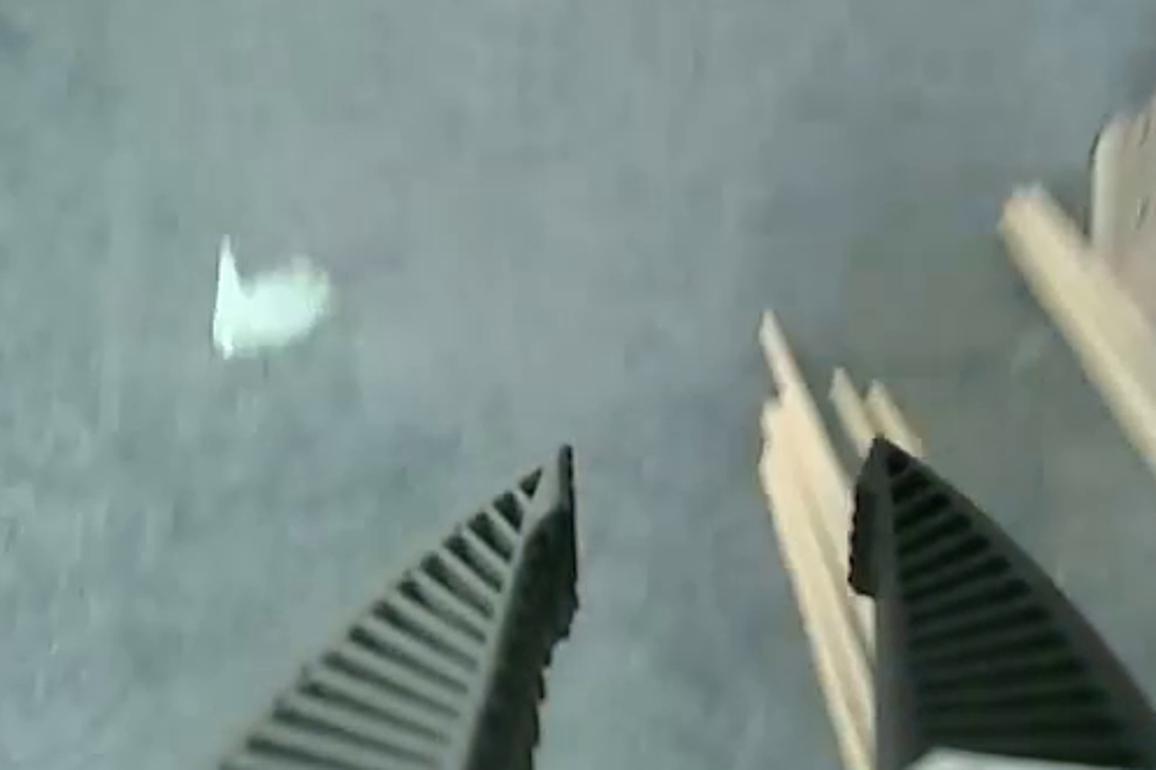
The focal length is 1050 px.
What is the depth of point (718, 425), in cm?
33.2
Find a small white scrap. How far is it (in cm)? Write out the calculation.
Position in the image: (268, 304)
Edges: (216, 297), (331, 307)
Apparent size = sqrt((331 - 216)**2 + (307 - 297)**2) = 115 px
Physical size ~ 4.0 cm
Depth = focal length * physical size / apparent size = 1050 * 4.0 / 115 = 36.5 cm
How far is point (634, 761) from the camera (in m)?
0.307
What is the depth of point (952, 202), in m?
0.349
